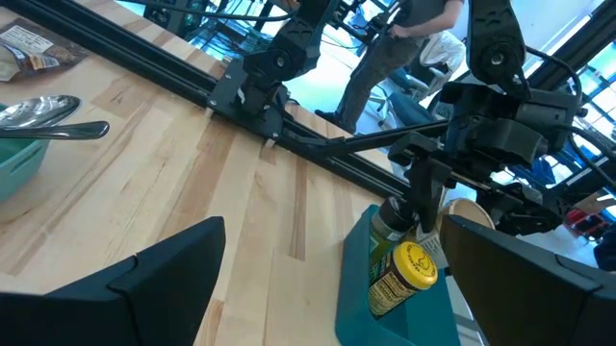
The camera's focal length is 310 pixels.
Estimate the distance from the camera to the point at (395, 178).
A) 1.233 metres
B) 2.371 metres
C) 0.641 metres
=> C
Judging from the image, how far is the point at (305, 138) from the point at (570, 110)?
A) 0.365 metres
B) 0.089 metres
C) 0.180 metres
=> A
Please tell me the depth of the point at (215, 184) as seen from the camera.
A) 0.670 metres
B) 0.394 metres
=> B
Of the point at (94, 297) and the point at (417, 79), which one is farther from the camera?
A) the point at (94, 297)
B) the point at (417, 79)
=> B
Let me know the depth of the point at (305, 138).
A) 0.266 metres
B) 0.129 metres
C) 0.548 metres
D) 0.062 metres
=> C
